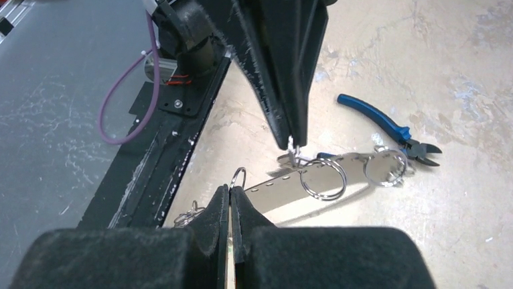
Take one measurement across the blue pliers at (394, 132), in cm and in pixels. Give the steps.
Actual span ≈ 13.4 cm
Endpoints: (339, 95), (426, 154)
Span in the image = √((426 − 339)² + (154 − 95)²) = 105 px
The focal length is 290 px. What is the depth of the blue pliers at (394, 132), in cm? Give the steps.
Distance from the camera = focal length × actual span / span in the image = 290 × 13.4 / 105 = 37.0 cm
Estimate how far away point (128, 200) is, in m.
0.405
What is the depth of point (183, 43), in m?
0.394
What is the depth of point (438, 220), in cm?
34.1
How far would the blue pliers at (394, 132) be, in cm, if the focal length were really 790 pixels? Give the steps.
Distance from the camera = focal length × actual span / span in the image = 790 × 13.4 / 105 = 100.8 cm
